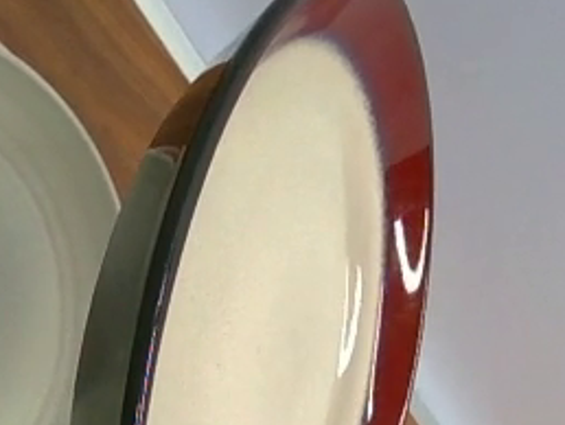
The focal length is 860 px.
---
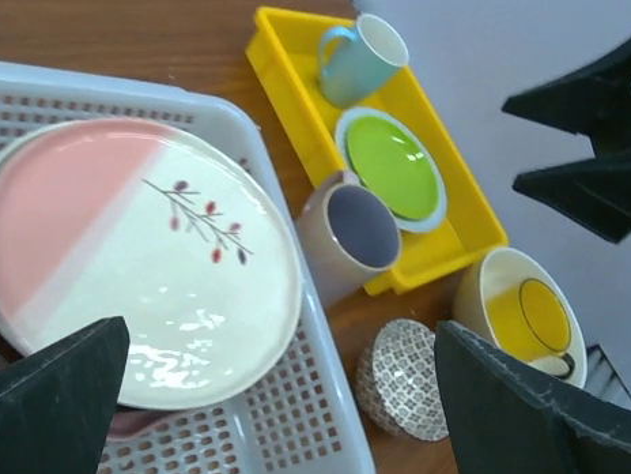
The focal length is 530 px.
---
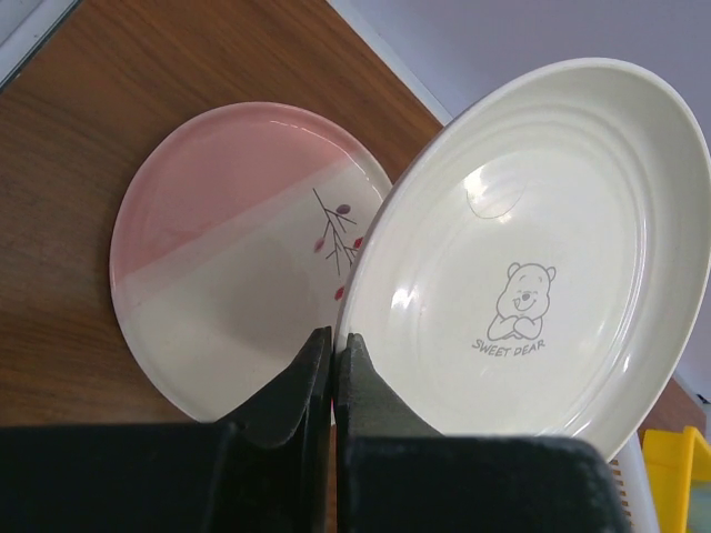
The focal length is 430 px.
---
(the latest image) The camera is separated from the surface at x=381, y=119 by 34.6 cm.
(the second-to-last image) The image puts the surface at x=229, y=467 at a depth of 40.9 cm.
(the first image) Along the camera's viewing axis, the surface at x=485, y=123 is 47.4 cm out.
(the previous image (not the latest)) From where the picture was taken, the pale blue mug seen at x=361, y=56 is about 64.9 cm away.
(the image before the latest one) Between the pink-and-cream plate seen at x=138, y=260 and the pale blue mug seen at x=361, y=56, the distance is 42.7 cm.
